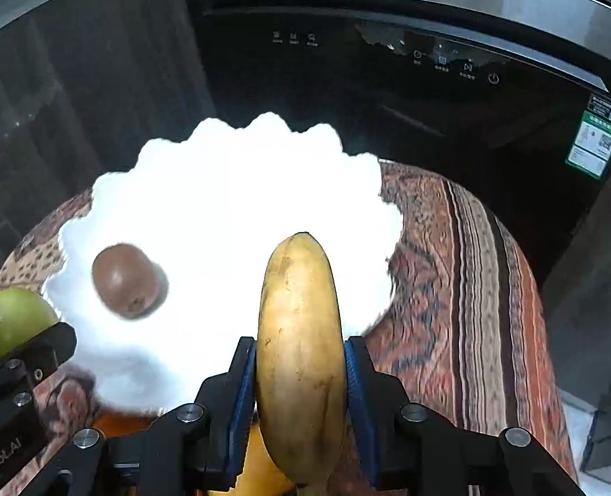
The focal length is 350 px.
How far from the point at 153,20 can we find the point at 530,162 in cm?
56.8

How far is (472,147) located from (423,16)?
157mm

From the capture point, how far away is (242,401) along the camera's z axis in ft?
0.274

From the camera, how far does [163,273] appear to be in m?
0.298

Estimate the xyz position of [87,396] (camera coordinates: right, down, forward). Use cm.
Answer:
(-18.2, 12.4, 23.5)

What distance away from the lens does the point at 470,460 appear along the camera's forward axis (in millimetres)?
61

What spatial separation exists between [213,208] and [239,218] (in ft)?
0.099

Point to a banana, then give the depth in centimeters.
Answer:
(299, 368), 9.9 centimeters

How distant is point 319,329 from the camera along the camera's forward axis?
0.108 m

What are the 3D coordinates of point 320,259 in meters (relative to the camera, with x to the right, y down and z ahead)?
(0.005, 0.004, 0.126)

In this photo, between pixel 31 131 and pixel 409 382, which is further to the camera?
pixel 31 131

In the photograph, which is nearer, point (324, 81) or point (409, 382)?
point (409, 382)

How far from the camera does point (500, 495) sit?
0.051 m

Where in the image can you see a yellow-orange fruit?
[247, 486]

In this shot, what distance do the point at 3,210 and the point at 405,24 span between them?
56.8cm

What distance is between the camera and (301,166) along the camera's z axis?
31.8 cm

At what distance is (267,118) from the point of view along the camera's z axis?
326 mm

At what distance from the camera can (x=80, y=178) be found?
0.465 metres

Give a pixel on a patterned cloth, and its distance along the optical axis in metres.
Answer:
(466, 294), 0.261 metres

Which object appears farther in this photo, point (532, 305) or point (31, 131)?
point (31, 131)
